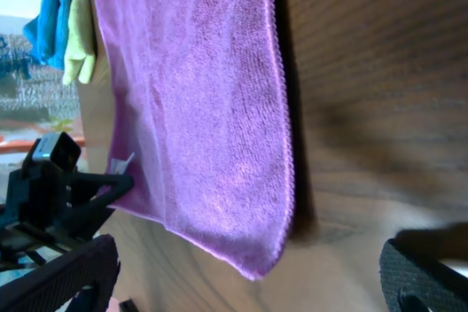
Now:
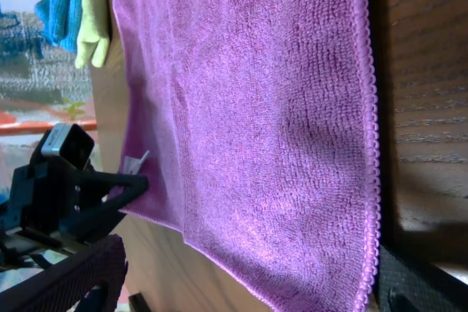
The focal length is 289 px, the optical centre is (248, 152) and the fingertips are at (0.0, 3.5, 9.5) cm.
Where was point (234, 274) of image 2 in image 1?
[203, 246]
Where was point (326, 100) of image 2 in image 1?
[256, 91]
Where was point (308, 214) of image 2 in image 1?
[253, 182]
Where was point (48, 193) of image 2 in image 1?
[42, 193]
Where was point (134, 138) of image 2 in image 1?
[119, 142]
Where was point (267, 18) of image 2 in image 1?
[217, 31]
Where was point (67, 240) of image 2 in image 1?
[61, 235]
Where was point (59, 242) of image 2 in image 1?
[53, 237]
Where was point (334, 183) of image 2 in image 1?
[268, 154]
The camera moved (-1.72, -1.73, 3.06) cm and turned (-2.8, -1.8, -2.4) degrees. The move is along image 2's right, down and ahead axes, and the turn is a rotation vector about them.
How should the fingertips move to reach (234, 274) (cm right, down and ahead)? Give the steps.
Same point in image 1: (203, 246)
Lens distortion: small
Corrected for the turn = (203, 246) rotated by (2.8, 1.8, 2.4) degrees = (209, 229)
Parallax in y = 229 − 274 = -45 px
Pixels from centre = 229 − 152 = 77 px
Depth = (focal length × move down − pixels from centre × move ahead) / parallax = (289 × (-1.73) − 77 × 3.06) / (-45) = (-499.97 − 235.62) / (-45) = -735.59 / (-45) = 16.3 cm
Right of the camera = (x − centre x) × depth / focal length = (234 − 248) × 16.3 / 289 = -0.8 cm
Down from the camera = (y − centre y) × depth / focal length = (274 − 152) × 16.3 / 289 = 6.9 cm
Offset = (right, down, depth) − fingertips = (-0.8, 6.9, 16.3) − (0.0, 3.5, 9.5) = (-0.8, 3.4, 6.8) cm
Between the fingers? no
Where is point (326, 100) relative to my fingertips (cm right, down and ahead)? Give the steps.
Same point in image 1: (256, 91)
Lens distortion: small
Corrected for the turn = (256, 91) rotated by (2.8, 1.8, 2.4) degrees = (268, 77)
Parallax in x = 268 − 326 = -58 px
Pixels from centre = 268 − 248 = 20 px
Depth = (focal length × move right − pixels from centre × move ahead) / parallax = (289 × (-1.72) − 20 × 3.06) / (-58) = (-497.08 − 61.2) / (-58) = -558.28 / (-58) = 9.6 cm
Right of the camera = (x − centre x) × depth / focal length = (326 − 248) × 9.6 / 289 = 2.6 cm
Down from the camera = (y − centre y) × depth / focal length = (100 − 152) × 9.6 / 289 = -1.7 cm
Offset = (right, down, depth) − fingertips = (2.6, -1.7, 9.6) − (0.0, 3.5, 9.5) = (2.6, -5.2, 0.1) cm
Between the fingers? no
